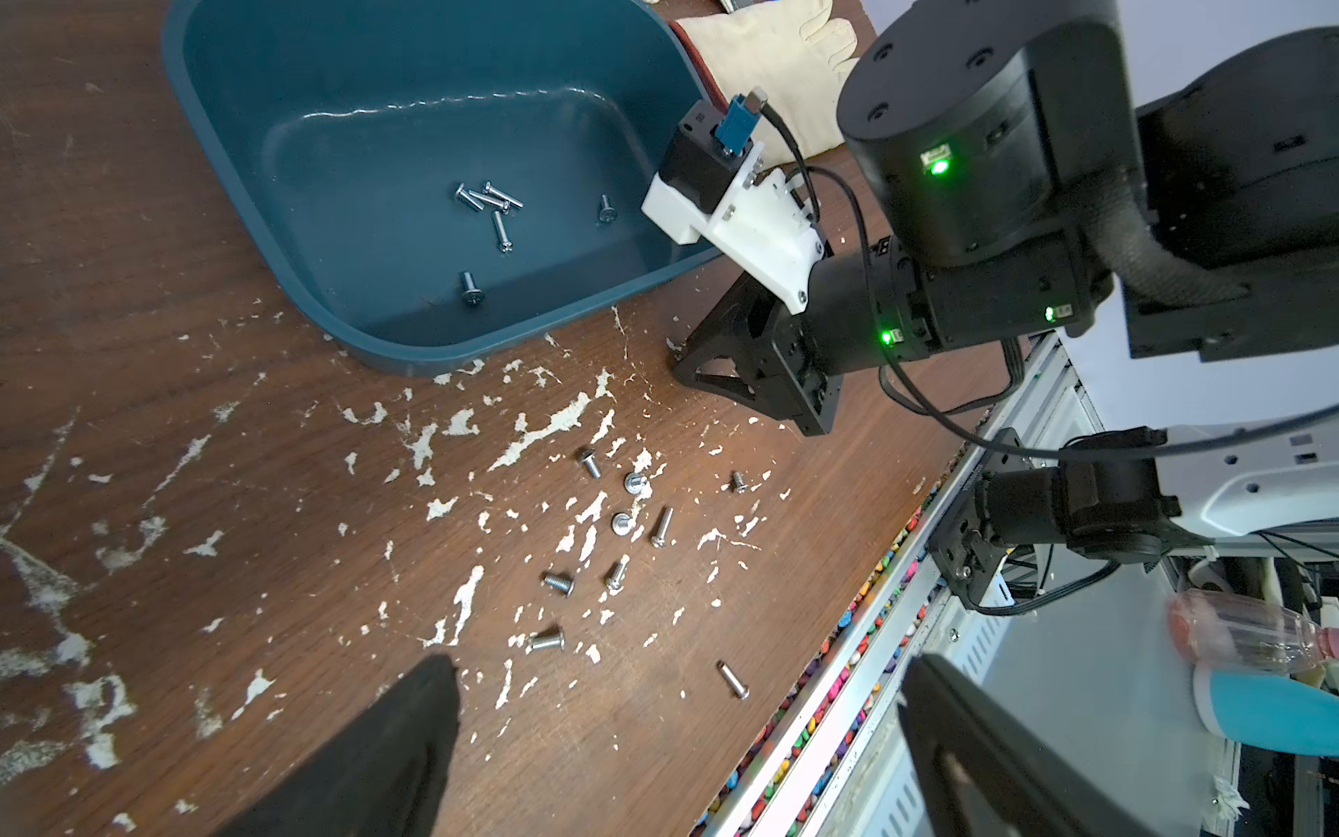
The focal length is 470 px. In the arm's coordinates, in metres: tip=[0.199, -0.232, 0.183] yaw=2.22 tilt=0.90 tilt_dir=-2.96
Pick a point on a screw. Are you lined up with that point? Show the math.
Screw: pixel (471, 294)
Spot straight below the gripper: (509, 613)
Offset right in the image ≈ -0.037 m
Offset up in the image ≈ 0.151 m
Image right, in the arm's axes = (cos(yaw), sin(yaw)) = (cos(2.22), sin(2.22)) = (-0.605, 0.797)
Image up, in the arm's axes = (-sin(yaw), cos(yaw)) = (-0.797, -0.605)
Move = offset right × image right + offset up × image up = -0.037 × (-0.605, 0.797) + 0.151 × (-0.797, -0.605) = (-0.098, -0.121) m
New position = tip + move = (0.199, -0.232) + (-0.098, -0.121) = (0.101, -0.353) m
Length of the move = √((-0.098)² + (-0.121)²) = 0.156 m
Lined up (within 0.02 m)? 0.156 ≥ 0.02, so no
